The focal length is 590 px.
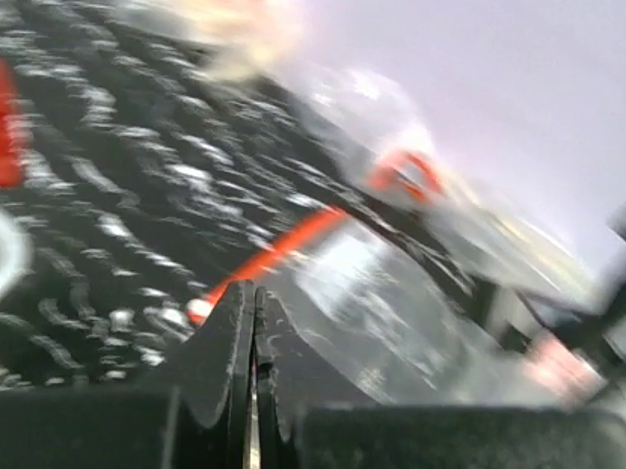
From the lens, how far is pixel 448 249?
0.784 meters

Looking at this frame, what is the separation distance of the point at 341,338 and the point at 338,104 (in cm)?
32.4

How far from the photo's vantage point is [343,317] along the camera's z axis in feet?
2.057

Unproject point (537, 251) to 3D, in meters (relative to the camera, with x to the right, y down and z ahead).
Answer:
(0.264, 0.019, 0.718)

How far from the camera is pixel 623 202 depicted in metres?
0.805

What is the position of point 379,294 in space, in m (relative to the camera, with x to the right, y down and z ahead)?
(0.074, 0.068, 0.678)

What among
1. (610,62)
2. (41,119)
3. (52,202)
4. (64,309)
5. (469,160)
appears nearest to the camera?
(64,309)

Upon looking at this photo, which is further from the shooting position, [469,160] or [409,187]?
[469,160]

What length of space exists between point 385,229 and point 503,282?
0.515 ft

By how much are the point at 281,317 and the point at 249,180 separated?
0.593 metres

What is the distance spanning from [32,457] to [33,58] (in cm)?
73.5

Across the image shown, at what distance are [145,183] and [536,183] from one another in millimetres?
537

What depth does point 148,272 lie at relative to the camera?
0.556 m

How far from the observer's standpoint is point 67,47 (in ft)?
2.284

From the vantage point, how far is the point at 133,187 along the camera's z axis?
60.9 cm

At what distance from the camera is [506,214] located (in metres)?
0.701

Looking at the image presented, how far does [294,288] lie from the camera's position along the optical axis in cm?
62.3

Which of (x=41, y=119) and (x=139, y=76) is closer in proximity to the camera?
(x=41, y=119)

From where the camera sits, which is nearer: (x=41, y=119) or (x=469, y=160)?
(x=41, y=119)

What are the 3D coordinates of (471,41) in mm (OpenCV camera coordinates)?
(205, -251, 777)

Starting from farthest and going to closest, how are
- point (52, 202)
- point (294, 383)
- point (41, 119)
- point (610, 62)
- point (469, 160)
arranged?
point (469, 160)
point (610, 62)
point (41, 119)
point (52, 202)
point (294, 383)

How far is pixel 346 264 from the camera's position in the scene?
67.2 cm

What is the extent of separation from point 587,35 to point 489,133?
0.171 metres
